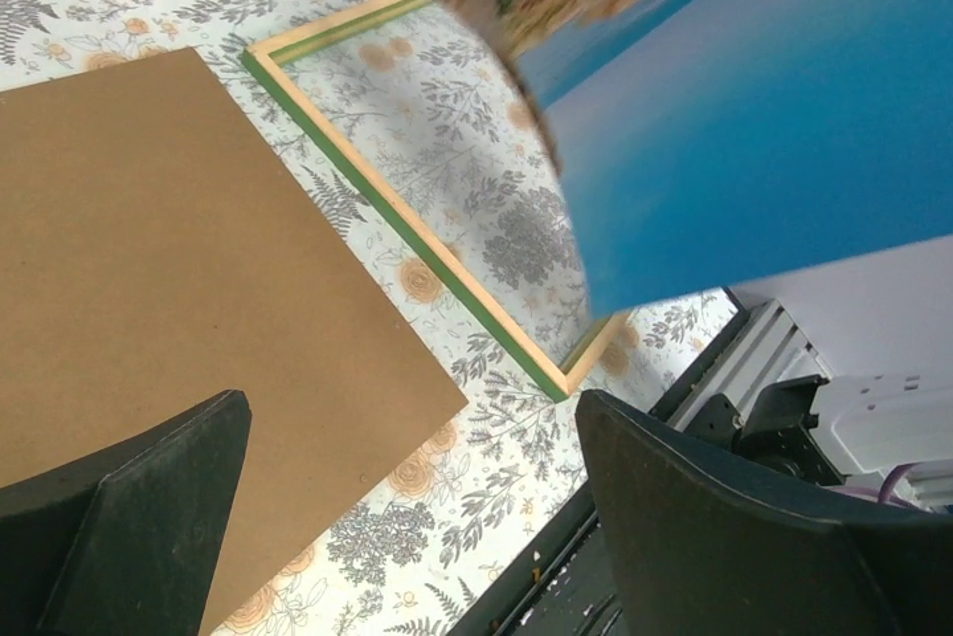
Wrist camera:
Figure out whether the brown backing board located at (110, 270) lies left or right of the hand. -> left
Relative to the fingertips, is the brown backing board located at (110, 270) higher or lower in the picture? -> higher
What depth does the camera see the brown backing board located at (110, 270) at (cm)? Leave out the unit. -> 41.0
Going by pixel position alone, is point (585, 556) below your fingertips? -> yes
